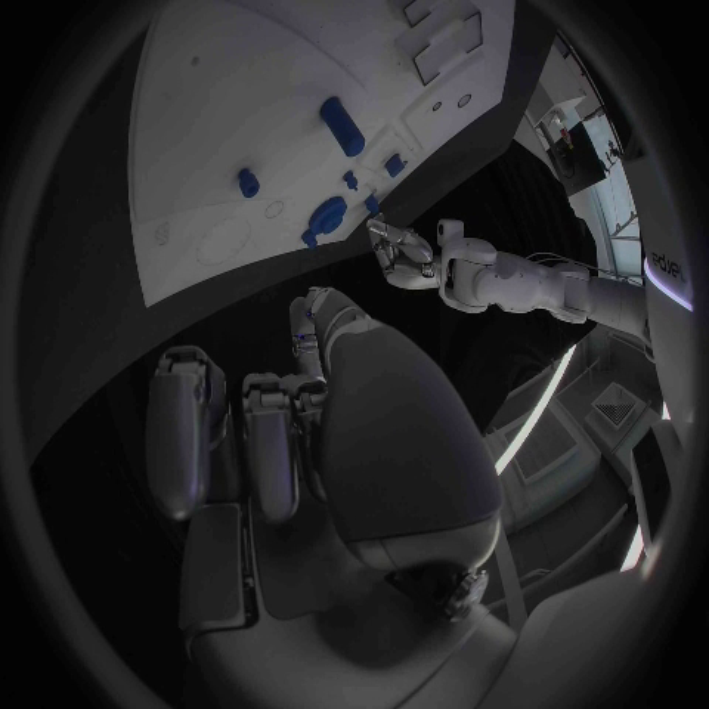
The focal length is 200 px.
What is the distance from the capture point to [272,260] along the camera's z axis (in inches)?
11.81

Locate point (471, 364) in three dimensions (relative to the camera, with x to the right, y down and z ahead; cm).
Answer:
(69.2, 4.8, 100.4)

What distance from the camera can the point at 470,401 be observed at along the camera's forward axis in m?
1.02

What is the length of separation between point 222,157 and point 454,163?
19.69 inches

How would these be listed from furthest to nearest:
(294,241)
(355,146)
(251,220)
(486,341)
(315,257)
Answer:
1. (486,341)
2. (315,257)
3. (294,241)
4. (251,220)
5. (355,146)

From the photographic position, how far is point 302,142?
117 millimetres

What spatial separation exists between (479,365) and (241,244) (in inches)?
47.19

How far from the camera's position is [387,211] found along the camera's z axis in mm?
440

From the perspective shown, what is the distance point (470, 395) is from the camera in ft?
3.34

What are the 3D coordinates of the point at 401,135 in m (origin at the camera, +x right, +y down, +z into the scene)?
(0.062, -0.213, 0.180)

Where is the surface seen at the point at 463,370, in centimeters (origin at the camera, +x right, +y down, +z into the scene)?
(63.2, 7.4, 100.6)

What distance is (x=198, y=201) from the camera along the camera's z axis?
9.8 centimetres

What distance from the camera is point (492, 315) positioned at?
98.0 centimetres

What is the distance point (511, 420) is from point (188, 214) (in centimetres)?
273.8

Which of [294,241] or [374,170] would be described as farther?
[294,241]

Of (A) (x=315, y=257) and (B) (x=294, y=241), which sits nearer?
(B) (x=294, y=241)

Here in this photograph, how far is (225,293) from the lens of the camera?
0.896 ft

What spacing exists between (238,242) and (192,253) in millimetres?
57

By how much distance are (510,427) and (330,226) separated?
99.86 inches

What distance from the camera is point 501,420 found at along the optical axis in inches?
74.58

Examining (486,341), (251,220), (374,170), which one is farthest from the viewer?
(486,341)

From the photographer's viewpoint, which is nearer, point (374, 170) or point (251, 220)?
point (251, 220)

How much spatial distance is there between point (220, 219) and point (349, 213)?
0.790 feet
